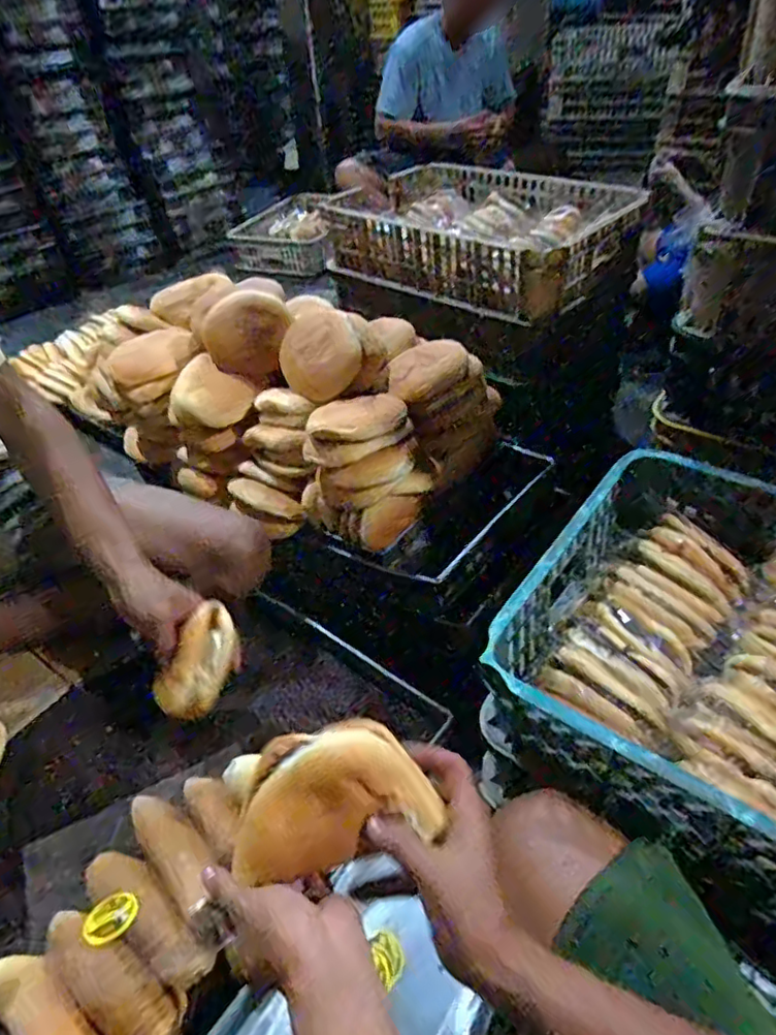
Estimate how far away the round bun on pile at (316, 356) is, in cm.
97.7
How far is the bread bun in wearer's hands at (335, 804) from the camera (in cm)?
44.8
